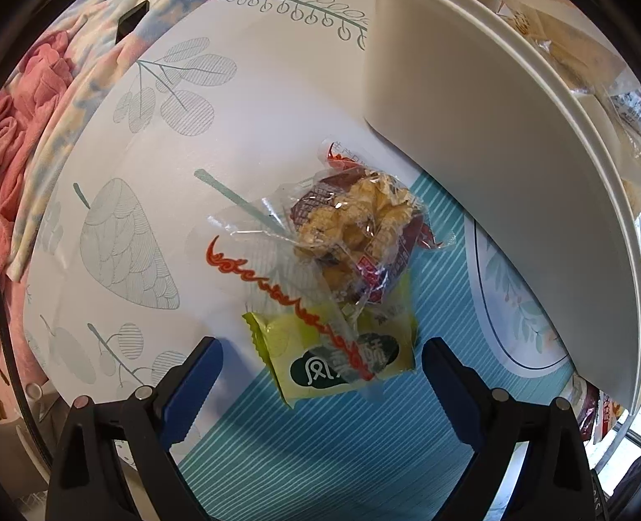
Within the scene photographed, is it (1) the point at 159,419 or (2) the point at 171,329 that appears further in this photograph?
(2) the point at 171,329

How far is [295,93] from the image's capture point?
9.6 centimetres

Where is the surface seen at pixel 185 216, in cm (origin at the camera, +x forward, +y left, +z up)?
(9.7, 5.7, 1.9)

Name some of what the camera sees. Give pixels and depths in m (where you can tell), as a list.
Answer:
- yellow-green packet (342,358)
- tablecloth (247,125): 0.096 m
- bin (487,154)
- clear wrapper (354,233)

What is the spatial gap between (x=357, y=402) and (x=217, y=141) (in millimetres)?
132

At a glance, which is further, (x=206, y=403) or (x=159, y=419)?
(x=206, y=403)

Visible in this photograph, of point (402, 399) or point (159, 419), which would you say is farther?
point (402, 399)

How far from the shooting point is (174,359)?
0.327ft

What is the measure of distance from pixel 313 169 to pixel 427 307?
0.246 ft

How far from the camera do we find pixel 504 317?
10.4 centimetres

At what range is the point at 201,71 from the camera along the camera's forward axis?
9.4 cm

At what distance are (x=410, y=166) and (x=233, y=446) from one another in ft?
0.53

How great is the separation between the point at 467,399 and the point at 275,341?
74mm

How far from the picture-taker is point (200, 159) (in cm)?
9.6

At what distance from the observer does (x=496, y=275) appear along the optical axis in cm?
10.3

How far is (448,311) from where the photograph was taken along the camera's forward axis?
102 millimetres

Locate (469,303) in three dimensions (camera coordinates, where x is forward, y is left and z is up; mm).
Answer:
(103, -69, -19)

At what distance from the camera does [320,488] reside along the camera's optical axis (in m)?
0.11
